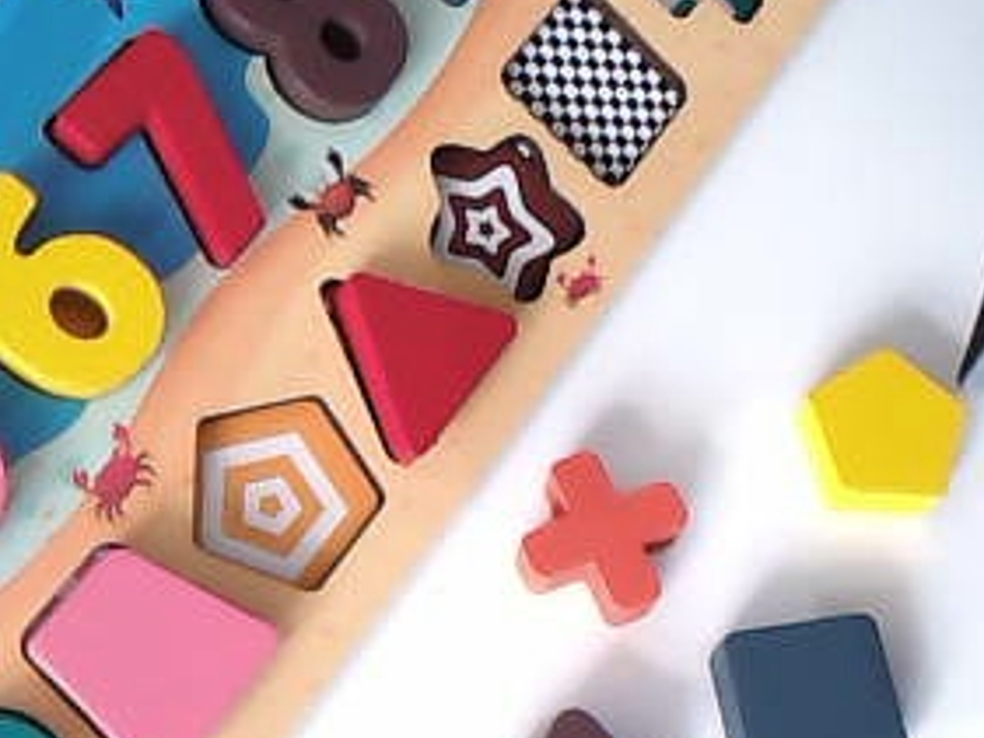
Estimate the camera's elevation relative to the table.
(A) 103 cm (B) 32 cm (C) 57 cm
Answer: B
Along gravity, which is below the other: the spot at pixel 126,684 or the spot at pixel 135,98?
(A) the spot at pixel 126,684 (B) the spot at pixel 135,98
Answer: A
